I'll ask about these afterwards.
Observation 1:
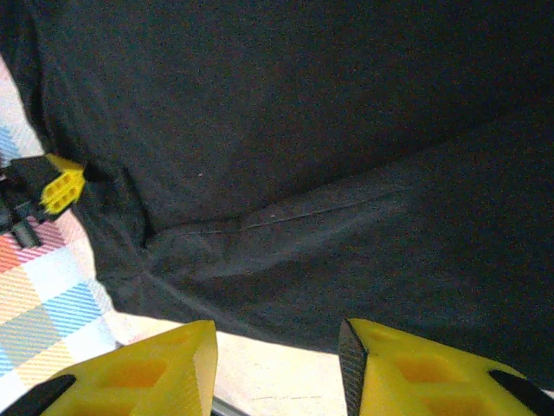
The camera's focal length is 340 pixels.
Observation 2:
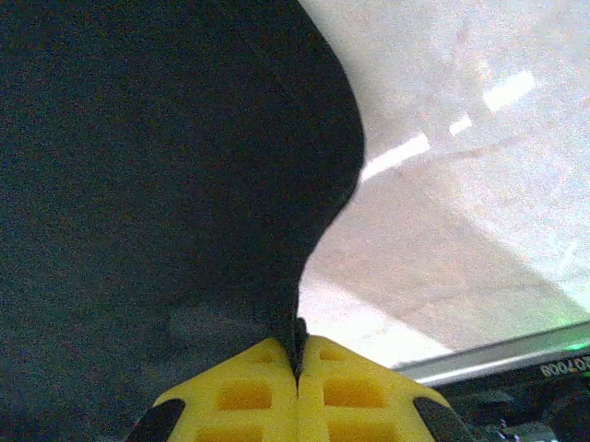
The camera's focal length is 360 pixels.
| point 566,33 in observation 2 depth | 10.9 cm |
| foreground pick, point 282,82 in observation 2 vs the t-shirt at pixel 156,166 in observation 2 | point 282,82 in observation 2 |
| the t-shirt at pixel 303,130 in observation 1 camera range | 18.8 cm |
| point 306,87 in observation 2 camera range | 12.7 cm |
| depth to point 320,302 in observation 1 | 23.0 cm |
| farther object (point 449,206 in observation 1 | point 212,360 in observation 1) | point 449,206 in observation 1 |
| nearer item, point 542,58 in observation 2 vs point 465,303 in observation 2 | point 542,58 in observation 2 |
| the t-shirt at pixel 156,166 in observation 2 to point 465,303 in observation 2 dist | 16.2 cm |
